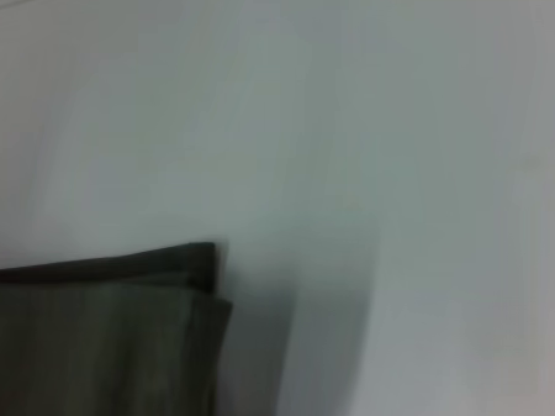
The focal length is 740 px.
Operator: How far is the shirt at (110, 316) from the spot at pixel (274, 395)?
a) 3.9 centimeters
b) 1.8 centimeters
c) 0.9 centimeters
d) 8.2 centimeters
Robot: d) 8.2 centimeters
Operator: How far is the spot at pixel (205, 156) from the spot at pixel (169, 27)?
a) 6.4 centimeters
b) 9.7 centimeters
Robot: b) 9.7 centimeters
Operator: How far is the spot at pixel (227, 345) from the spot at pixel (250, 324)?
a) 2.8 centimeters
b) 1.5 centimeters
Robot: b) 1.5 centimeters
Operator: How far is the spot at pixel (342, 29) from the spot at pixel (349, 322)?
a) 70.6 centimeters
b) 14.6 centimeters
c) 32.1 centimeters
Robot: b) 14.6 centimeters
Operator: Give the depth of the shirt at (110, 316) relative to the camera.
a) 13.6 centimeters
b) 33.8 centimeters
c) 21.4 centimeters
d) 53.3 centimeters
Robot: b) 33.8 centimeters
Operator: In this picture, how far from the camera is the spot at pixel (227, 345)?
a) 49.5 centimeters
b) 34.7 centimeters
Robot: b) 34.7 centimeters
